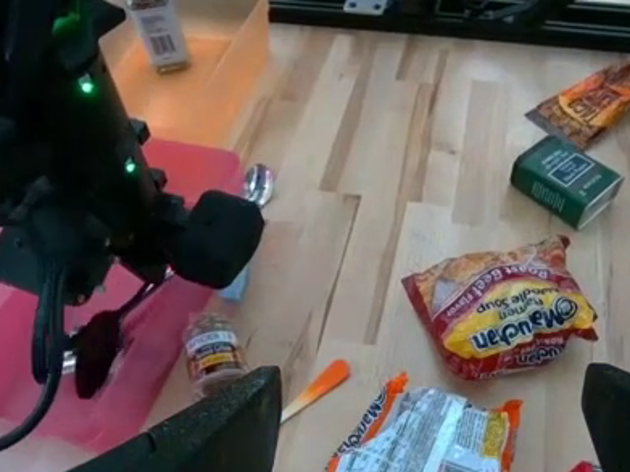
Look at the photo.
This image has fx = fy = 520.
The arm's lateral step to align the jaws with the green box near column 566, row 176 is 14.9 cm right.
Centering the tool tip on the small jar calls for a sideways translation of 13.5 cm left.
Looking down the gripper's axis, the fingertips are behind the small jar by 23.5 cm.
